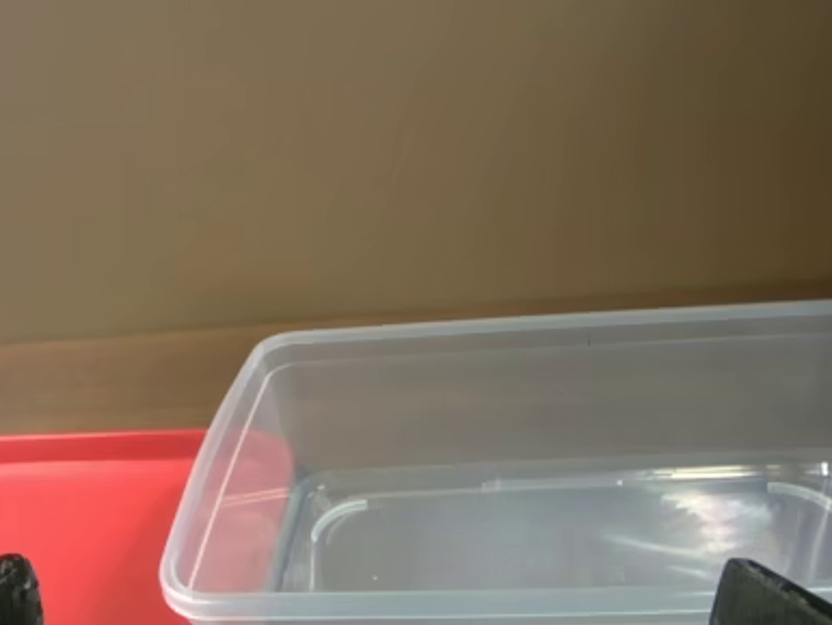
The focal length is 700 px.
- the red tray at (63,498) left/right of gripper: left
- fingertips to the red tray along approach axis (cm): 27
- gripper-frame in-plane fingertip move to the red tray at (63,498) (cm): 19 to the left and 19 down
